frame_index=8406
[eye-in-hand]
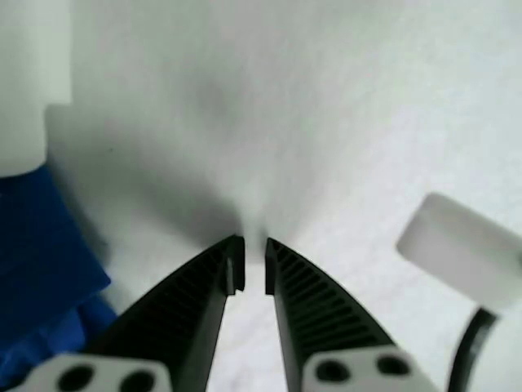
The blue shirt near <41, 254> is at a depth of 11.3 centimeters.
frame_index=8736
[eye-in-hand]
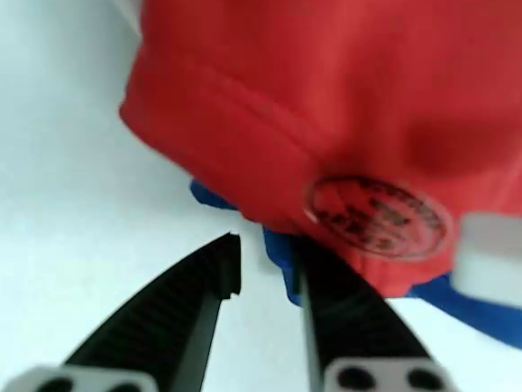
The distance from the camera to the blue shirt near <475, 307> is 12.5 centimeters.
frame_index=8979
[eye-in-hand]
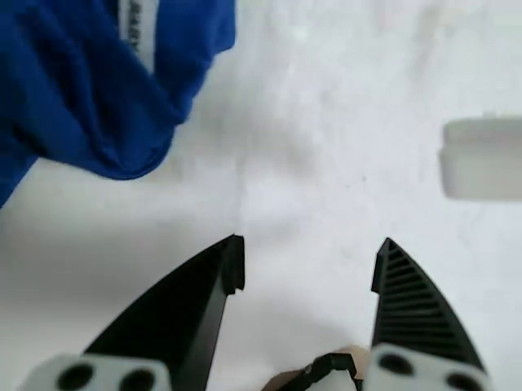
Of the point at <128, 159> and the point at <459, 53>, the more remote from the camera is the point at <459, 53>.
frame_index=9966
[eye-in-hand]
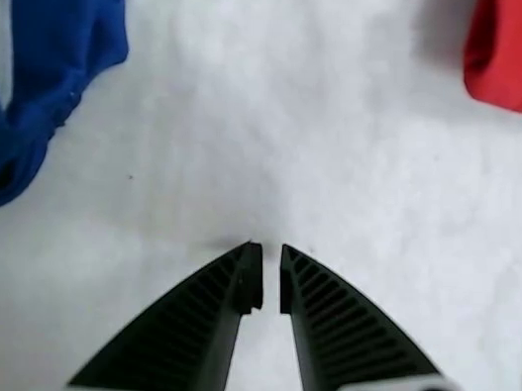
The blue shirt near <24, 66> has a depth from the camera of 10.2 centimeters.
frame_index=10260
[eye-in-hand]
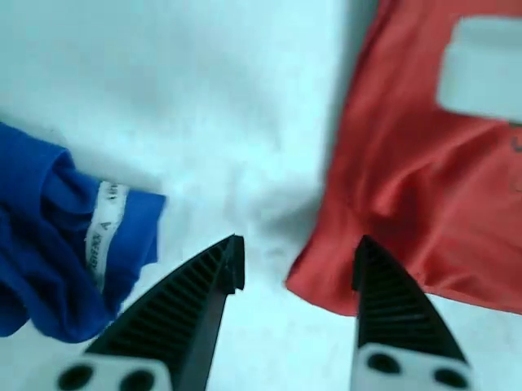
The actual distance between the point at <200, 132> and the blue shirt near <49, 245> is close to 8.2 centimeters.
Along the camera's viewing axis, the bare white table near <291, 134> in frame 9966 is 11.8 centimeters out.
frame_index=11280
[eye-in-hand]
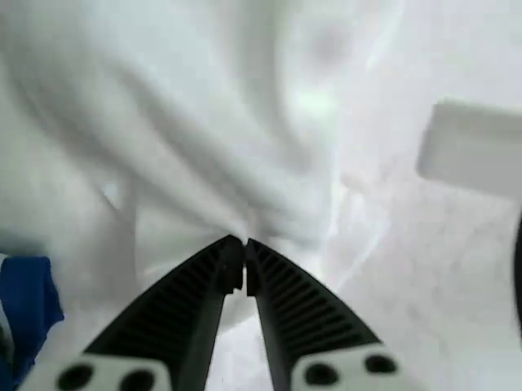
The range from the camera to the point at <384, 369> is 7.7 centimeters.
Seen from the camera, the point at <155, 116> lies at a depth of 15.4 centimeters.
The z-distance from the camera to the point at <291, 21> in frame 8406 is 11.1 centimeters.
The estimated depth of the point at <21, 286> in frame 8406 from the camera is 11.0 centimeters.
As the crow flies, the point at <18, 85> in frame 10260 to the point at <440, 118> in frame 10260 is 17.4 centimeters.
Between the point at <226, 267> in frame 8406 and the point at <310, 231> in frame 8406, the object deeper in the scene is the point at <310, 231> in frame 8406.
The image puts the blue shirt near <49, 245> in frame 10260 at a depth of 16.1 centimeters.
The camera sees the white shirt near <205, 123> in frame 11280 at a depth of 15.4 centimeters.
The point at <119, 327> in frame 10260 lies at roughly 8.8 centimeters from the camera.
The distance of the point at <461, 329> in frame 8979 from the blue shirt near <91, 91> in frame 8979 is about 10.7 centimeters.
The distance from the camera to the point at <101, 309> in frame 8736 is 15.5 centimeters.
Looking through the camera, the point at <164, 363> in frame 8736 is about 8.1 centimeters away.
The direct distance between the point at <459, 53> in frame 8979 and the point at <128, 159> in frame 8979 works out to 11.0 centimeters.
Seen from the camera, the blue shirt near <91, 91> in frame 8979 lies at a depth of 9.5 centimeters.
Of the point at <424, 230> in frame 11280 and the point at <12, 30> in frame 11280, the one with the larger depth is the point at <424, 230> in frame 11280.
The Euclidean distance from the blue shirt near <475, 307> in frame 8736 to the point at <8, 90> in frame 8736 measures 15.8 centimeters.
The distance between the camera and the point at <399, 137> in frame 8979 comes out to 13.6 centimeters.
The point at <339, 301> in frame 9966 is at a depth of 10.0 centimeters.
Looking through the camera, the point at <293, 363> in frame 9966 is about 14.1 centimeters away.
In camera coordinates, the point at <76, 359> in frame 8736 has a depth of 8.0 centimeters.
